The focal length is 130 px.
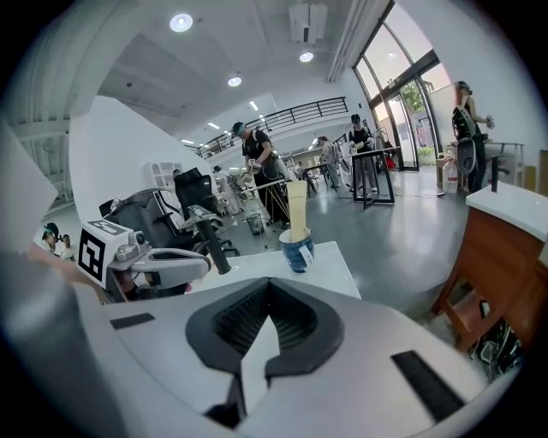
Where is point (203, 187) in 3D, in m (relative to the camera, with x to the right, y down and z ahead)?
(-0.867, -0.354, 1.468)

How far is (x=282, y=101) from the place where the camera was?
484.3cm

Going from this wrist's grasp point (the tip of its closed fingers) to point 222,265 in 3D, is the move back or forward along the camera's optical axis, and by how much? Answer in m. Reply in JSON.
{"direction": "forward", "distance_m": 0.261}

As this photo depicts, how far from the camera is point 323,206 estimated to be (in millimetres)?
2190

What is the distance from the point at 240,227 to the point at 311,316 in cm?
250.5

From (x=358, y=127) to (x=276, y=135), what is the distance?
4118 mm

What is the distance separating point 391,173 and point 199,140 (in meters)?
8.713

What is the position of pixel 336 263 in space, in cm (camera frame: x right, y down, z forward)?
(14.7, 11.0, 27.8)

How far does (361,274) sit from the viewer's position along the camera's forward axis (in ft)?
2.433

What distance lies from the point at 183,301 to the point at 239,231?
2.269 meters

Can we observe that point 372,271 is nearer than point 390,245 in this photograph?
Yes

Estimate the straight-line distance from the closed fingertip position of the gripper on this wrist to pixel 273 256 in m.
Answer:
0.283

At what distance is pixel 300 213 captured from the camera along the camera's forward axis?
0.291 metres

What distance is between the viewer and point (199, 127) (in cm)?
541.4

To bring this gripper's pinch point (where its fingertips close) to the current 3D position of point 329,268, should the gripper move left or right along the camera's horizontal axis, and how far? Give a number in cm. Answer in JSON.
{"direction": "right", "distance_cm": 13.4}

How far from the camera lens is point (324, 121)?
4588mm

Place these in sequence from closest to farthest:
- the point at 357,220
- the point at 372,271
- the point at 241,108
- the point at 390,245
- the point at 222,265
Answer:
1. the point at 222,265
2. the point at 372,271
3. the point at 390,245
4. the point at 357,220
5. the point at 241,108

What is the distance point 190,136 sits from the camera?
224.30 inches

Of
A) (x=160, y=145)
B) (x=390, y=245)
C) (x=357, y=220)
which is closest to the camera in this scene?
(x=390, y=245)

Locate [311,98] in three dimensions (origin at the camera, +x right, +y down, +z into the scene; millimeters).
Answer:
(1679, -5255, 4480)

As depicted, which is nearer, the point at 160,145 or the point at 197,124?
the point at 160,145

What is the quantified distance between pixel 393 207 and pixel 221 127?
25.131 ft

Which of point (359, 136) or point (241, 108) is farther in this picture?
point (241, 108)

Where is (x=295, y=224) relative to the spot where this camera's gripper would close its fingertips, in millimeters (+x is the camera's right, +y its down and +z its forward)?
(58, -34, 185)

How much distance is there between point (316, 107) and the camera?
15.134 feet

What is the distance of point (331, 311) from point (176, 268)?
178 millimetres

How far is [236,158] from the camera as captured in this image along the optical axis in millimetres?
5758
